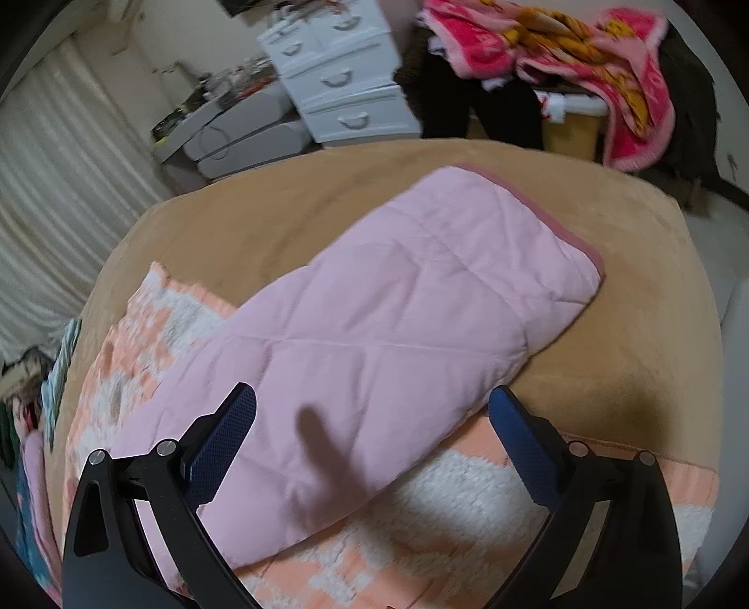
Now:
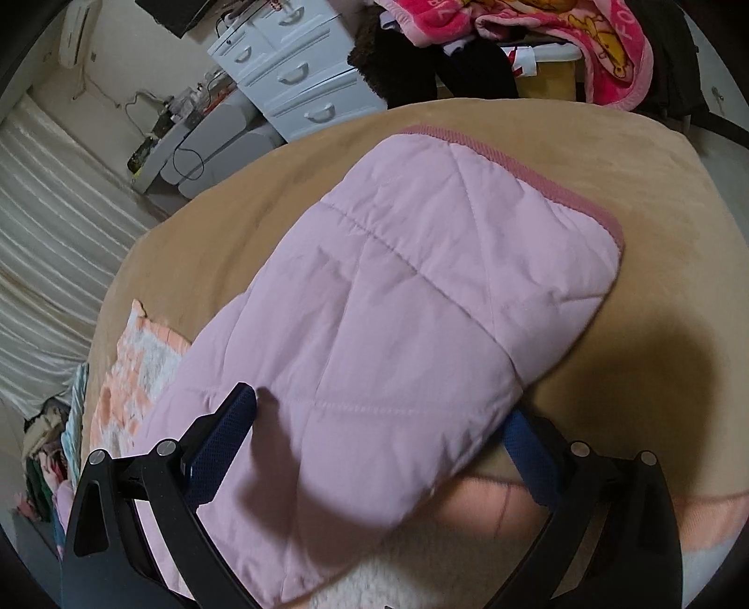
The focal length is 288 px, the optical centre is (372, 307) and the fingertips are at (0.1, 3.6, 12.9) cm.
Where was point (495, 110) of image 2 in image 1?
[527, 160]
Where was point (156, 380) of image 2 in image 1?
[183, 335]
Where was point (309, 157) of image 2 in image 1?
[370, 167]
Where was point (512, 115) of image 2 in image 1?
[541, 167]
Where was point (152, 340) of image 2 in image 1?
[183, 298]
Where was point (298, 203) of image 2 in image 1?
[361, 203]
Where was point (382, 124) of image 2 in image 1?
[433, 152]
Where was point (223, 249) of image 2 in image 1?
[279, 228]
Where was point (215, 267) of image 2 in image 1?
[268, 243]
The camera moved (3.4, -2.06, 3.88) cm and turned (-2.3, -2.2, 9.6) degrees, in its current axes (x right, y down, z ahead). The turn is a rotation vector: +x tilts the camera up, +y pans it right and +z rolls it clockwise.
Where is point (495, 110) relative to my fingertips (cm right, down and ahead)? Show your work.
Match in image 1: (527, 160)
Lens distortion: too large to triangulate
Depth by eye: about 15.8 cm
Right of the camera: about 8.9 cm
Down from the camera: about -14.3 cm
Offset = (right, down, depth) - fingertips = (8.9, -14.3, 15.8) - (0.1, 3.6, 12.9) = (8.8, -17.9, 2.9) cm
Between the fingers? no
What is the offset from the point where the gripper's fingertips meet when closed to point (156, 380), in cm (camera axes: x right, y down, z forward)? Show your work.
Match in image 1: (183, 335)
Lens distortion: too large to triangulate
Depth by eye: about 20.4 cm
Right of the camera: about -20.0 cm
Down from the camera: about 6.7 cm
Offset = (right, down, depth) - fingertips = (-20.0, 6.7, 20.4) - (0.1, 3.6, 12.9) = (-20.1, 3.1, 7.5) cm
Between the fingers? no
